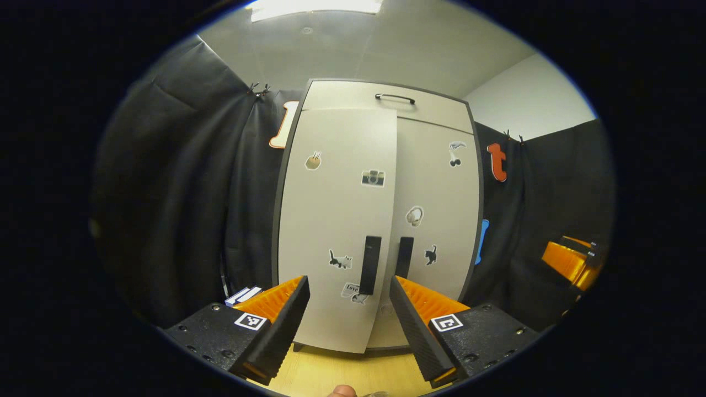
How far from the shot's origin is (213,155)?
54.5cm

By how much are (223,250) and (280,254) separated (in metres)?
0.551

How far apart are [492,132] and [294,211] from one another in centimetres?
106.7

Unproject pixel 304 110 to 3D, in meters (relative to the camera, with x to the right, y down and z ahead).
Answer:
(-0.129, -0.279, 0.407)

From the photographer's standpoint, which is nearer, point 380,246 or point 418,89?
point 380,246

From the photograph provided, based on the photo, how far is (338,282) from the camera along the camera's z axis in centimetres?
30.4

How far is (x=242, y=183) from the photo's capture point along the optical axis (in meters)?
0.703

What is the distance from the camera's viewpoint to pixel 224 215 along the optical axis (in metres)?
0.638

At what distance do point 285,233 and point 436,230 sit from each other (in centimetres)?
31.9

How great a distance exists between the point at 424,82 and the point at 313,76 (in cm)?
132.7

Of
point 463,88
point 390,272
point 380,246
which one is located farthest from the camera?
point 463,88

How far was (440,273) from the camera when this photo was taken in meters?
0.344

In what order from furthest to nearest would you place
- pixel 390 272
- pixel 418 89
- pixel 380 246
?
pixel 418 89
pixel 390 272
pixel 380 246

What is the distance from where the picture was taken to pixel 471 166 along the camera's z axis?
1.219 ft

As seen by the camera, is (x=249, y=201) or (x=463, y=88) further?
(x=463, y=88)

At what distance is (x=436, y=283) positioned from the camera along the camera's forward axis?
34.1 centimetres

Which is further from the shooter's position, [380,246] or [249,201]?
[249,201]

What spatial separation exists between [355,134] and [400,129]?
0.132 m

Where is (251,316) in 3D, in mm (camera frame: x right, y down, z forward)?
(-54, 70, 63)

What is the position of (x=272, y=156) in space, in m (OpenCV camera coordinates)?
(-0.364, -0.233, 0.724)

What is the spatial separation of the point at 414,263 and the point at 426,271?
0.040 metres

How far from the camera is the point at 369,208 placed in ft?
1.028

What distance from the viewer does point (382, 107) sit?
1.345 ft
